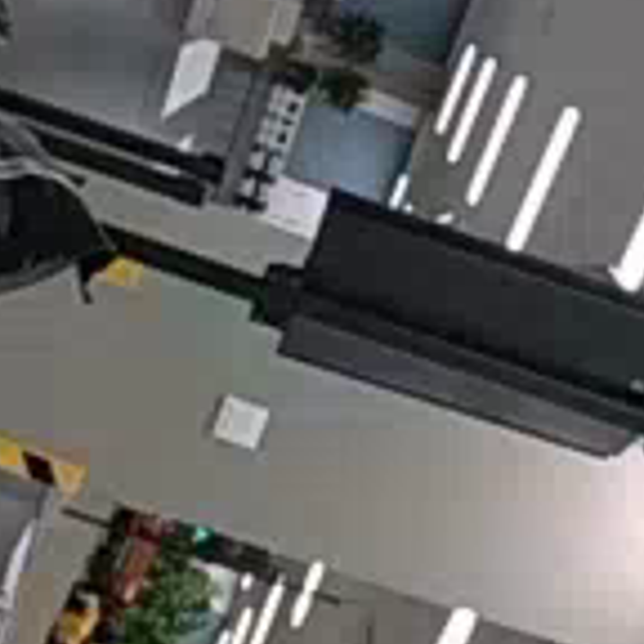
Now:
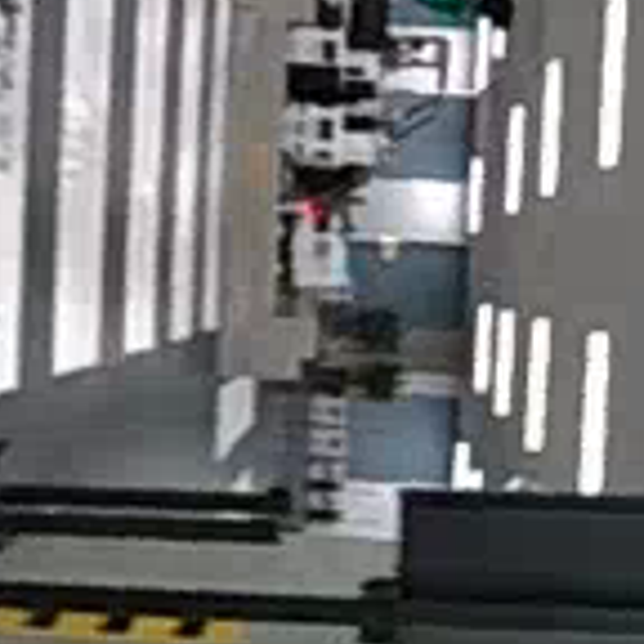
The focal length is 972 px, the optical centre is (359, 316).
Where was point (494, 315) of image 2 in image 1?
[477, 60]
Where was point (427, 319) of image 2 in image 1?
[410, 43]
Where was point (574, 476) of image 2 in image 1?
[504, 233]
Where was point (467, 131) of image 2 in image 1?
out of view
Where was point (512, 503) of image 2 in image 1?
[437, 235]
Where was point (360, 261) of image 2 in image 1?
out of view
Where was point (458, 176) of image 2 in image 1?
out of view
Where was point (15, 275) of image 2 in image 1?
out of view
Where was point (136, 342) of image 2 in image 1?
out of view
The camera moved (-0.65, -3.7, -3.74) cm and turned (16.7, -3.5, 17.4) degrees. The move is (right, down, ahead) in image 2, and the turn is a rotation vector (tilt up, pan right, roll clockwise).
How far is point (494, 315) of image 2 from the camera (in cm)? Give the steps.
Same point in image 1: (477, 60)
Lens distortion: small
Without the rotation = (477, 60) rotated by (-16.7, 3.5, -17.4) degrees = (494, 313)
Shift in y = 313 − 315 = -2 px, too small to triangulate
Depth by eye ≈ 930.7 cm
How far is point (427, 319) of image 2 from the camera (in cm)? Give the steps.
Same point in image 1: (410, 43)
Lens distortion: small
Without the rotation = (410, 43) rotated by (-16.7, 3.5, -17.4) degrees = (427, 317)
Shift in y = 317 − 319 = -2 px, too small to triangulate
Depth by eye ≈ 986.1 cm
